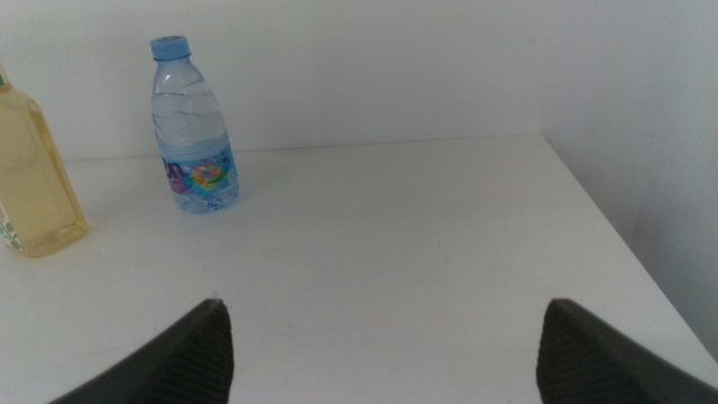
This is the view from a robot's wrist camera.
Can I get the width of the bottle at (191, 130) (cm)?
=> ~6.4 centimeters.
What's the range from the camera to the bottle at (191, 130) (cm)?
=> ~47.7 centimeters.
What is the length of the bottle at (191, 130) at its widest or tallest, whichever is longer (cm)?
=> ~16.9 centimeters.
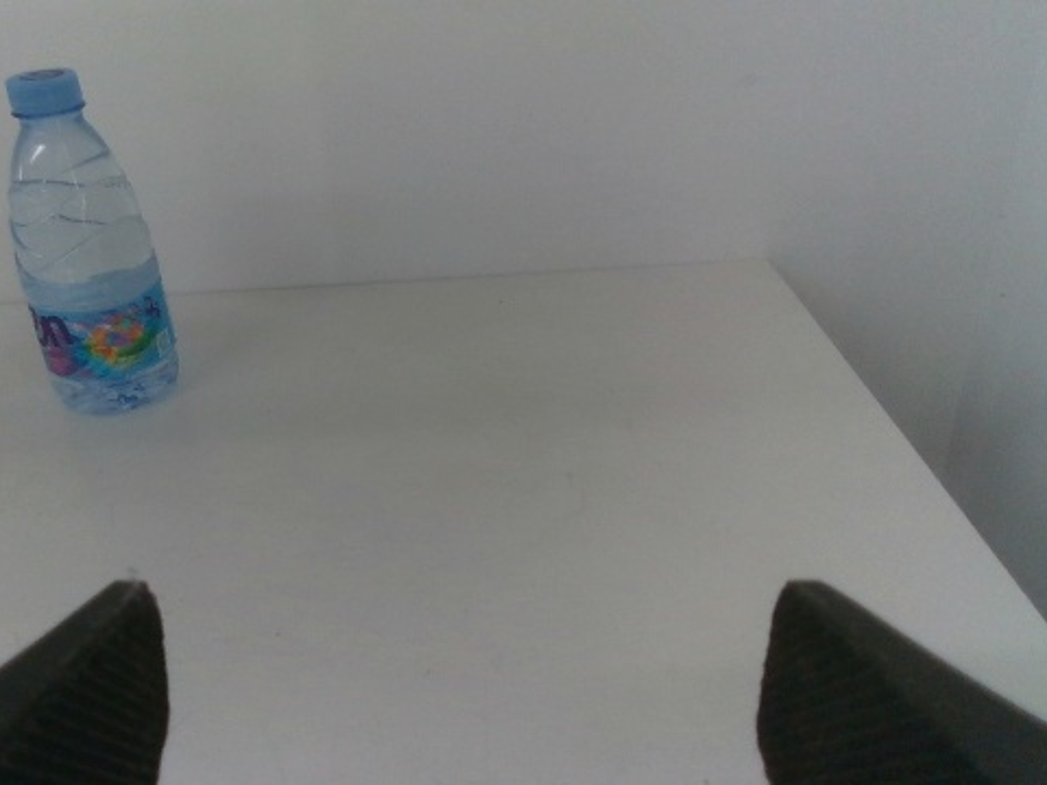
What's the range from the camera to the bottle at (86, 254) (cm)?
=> ~47.7 centimeters.
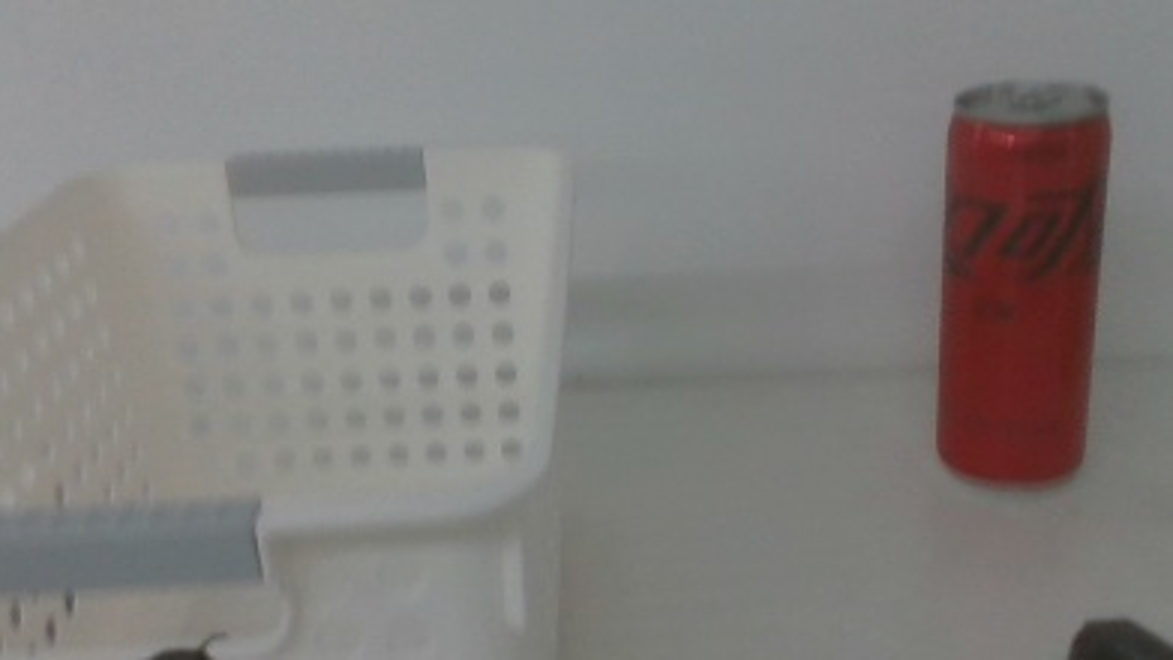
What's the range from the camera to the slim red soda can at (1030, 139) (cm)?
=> ~45.7 centimeters.
